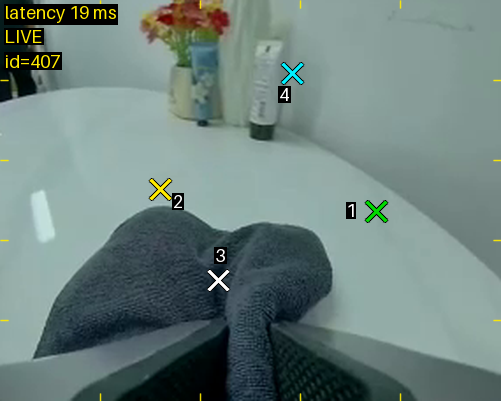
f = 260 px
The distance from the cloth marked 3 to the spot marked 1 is 6 in.
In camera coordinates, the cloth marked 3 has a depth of 5 in.
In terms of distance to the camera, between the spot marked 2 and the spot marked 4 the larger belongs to the spot marked 4.
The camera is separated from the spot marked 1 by 8 in.
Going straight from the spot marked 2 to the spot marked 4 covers 10 in.
